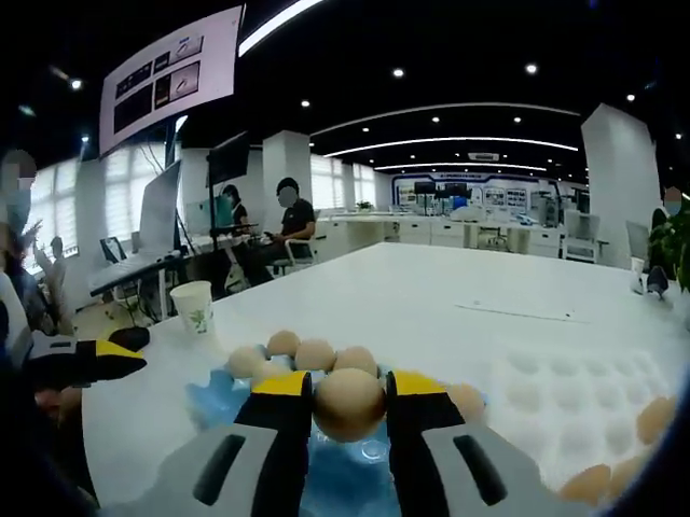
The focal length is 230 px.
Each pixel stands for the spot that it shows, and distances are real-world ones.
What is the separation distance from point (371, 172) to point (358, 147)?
1.007 meters

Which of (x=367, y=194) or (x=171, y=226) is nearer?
(x=171, y=226)

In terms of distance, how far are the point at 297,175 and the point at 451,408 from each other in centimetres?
474.4

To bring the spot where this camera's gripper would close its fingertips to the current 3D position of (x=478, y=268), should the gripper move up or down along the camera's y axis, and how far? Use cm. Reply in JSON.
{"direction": "up", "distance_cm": 5.1}

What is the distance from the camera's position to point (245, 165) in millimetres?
1354

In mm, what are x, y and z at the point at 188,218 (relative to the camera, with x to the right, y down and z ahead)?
(-2960, -906, 3362)

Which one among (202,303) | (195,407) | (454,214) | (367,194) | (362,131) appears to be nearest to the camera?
(195,407)

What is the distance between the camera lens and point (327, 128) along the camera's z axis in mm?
4075

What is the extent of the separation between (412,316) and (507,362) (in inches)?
7.08

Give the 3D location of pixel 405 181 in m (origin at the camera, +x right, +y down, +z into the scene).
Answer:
(1.584, -2.389, 5.890)

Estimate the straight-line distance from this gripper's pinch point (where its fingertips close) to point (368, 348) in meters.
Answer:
0.166

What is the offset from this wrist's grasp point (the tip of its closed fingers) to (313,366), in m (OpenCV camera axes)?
(-0.044, 0.035, 0.064)

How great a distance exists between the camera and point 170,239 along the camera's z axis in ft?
1.380

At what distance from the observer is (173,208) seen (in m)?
0.417

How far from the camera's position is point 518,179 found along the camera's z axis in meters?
4.526

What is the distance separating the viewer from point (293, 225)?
2192mm

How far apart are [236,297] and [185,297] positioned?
216 mm

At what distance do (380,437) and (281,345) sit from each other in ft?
0.451

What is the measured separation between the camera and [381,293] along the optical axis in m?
0.472

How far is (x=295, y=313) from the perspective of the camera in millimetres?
396

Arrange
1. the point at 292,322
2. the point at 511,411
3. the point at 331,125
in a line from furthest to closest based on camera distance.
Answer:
the point at 331,125 > the point at 292,322 > the point at 511,411

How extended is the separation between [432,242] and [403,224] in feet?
1.423

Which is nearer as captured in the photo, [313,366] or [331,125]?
[313,366]

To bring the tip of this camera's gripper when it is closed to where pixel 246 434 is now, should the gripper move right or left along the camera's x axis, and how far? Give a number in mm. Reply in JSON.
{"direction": "left", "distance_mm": 42}

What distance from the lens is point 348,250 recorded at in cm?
331.8

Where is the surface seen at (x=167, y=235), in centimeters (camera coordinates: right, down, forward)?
(-44.6, -7.9, 42.5)

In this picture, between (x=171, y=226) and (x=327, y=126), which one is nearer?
(x=171, y=226)
